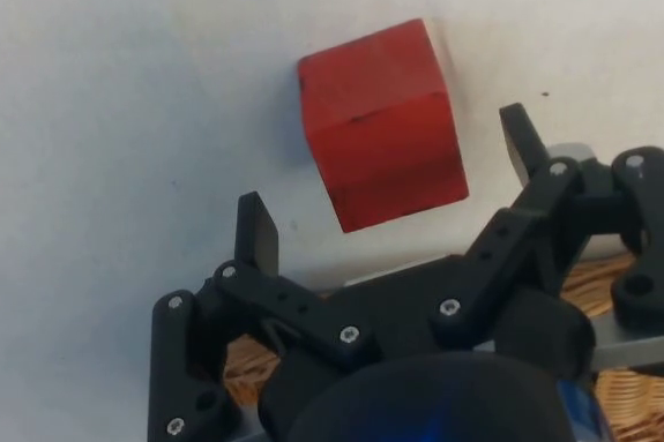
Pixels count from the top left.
Q: How wide does the cube measure (m)? Answer in JSON.
A: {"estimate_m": 0.047}
Q: Guess how far the cube is from the lens. Report lengths in m. Answer in JSON.
A: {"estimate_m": 0.231}
Q: Whats the length of the cube
Report lengths in m. Answer in JSON.
A: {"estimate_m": 0.068}
